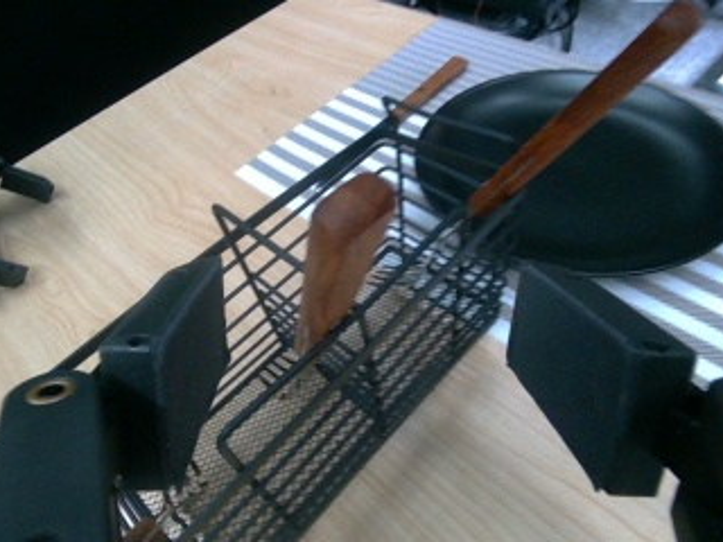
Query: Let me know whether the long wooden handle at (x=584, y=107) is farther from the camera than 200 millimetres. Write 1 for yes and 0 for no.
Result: 0
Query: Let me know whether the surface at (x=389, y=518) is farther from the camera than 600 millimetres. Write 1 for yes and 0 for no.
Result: 0
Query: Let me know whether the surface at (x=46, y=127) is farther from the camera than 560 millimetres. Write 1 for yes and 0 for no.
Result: 1
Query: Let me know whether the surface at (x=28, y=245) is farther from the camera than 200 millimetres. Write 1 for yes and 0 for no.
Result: 1
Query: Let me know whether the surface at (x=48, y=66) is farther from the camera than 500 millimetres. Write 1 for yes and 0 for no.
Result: 1
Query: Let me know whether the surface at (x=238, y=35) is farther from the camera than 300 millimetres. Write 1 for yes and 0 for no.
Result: 1
